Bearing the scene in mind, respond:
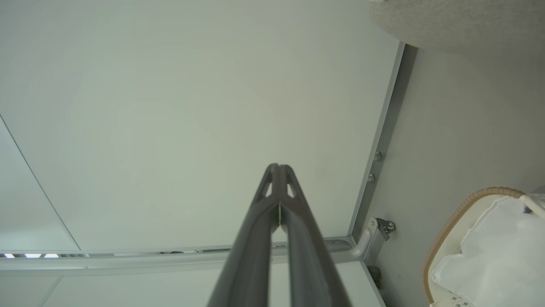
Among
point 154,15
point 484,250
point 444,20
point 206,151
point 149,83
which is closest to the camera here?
point 444,20

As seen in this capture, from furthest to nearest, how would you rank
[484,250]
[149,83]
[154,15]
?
[149,83] > [154,15] > [484,250]

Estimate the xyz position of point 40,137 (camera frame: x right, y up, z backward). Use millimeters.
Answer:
(-704, 49, -597)

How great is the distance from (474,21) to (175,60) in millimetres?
603

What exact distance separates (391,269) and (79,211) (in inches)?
46.22

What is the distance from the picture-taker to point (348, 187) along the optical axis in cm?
81.9

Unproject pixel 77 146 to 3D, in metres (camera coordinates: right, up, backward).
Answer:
(-0.613, 0.021, -0.634)

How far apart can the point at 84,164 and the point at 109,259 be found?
40.3 cm

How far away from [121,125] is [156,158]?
141 millimetres

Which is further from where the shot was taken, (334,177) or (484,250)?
(334,177)

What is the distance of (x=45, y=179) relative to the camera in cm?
66.9

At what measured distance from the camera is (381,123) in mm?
694

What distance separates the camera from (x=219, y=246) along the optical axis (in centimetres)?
91.7

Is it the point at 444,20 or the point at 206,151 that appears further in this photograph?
the point at 206,151

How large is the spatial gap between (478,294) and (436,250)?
0.109 metres

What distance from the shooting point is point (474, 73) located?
17.71 inches

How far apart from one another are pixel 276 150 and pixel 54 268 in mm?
965

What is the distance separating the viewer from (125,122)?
0.617m

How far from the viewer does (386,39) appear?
56.7 centimetres

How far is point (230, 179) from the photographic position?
760 millimetres

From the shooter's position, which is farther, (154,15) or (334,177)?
(334,177)

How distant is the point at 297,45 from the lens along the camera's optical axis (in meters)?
0.564

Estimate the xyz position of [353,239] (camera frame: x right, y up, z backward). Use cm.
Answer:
(35.9, -38.4, -92.2)
